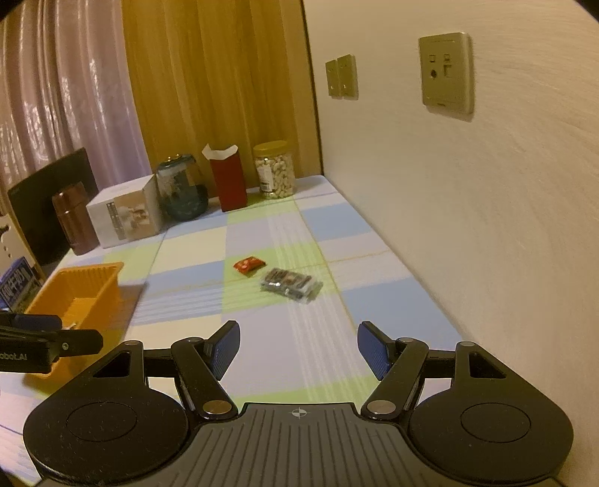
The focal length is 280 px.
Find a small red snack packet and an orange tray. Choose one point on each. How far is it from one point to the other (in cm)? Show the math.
Small red snack packet: pixel (249, 265), depth: about 46.9 cm
Orange tray: pixel (86, 277), depth: about 45.3 cm
Gap across the image: about 35.1 cm
Depth gap = 46.9 - 45.3 = 1.6 cm
Distance = sqrt(gap across the image^2 + depth gap^2) = sqrt(35.1^2 + 1.6^2) = 35.1 cm
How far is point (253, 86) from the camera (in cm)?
65.8
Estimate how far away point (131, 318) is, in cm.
41.3
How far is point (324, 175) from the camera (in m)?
0.840
